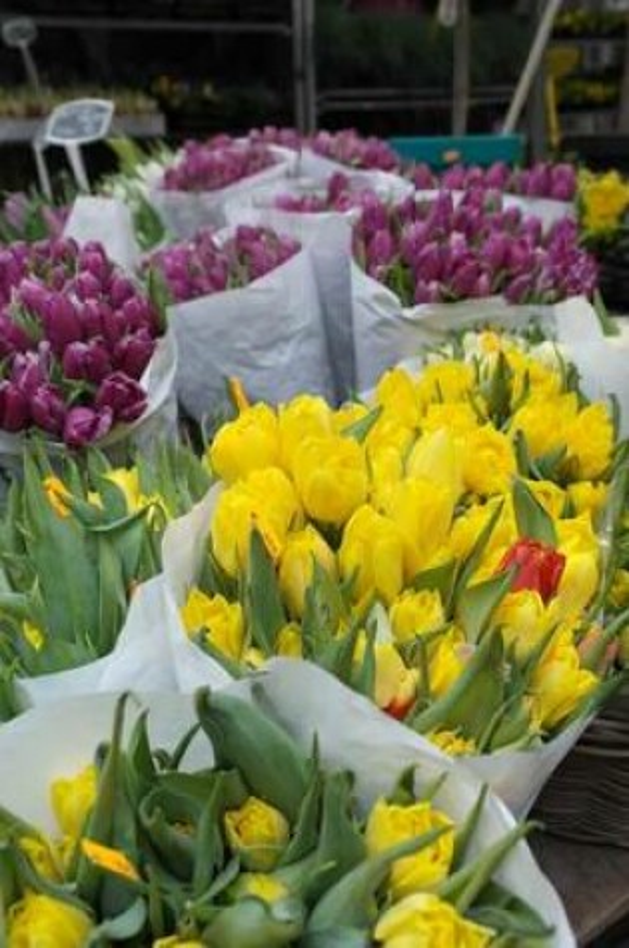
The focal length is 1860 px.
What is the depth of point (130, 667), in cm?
119.7
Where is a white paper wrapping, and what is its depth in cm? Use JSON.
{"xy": [206, 669], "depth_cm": 116.3}
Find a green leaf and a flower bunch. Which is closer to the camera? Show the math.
Green leaf: at (262, 597), depth: about 122.3 cm
Flower bunch: at (472, 252), depth: about 196.9 cm
Depths: 122.3 < 196.9
Closer: green leaf
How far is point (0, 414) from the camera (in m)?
1.689
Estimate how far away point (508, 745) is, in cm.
117.7
